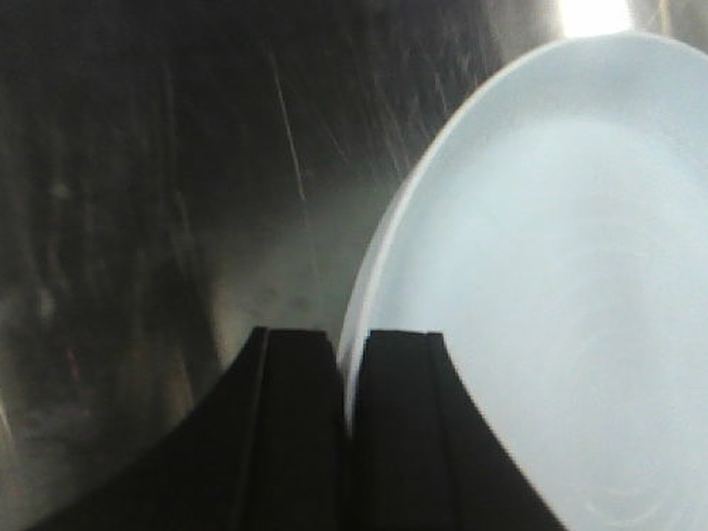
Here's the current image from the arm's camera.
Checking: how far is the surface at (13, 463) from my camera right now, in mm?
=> It's about 153 mm away.
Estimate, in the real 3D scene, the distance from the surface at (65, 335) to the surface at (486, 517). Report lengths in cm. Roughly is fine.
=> About 11 cm.
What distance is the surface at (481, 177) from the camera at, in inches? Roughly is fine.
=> 6 in or so.
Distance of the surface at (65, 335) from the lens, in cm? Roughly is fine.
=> It's about 16 cm away.
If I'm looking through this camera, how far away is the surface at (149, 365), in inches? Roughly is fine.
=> Looks like 7 in.
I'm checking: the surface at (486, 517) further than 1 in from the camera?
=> Yes.
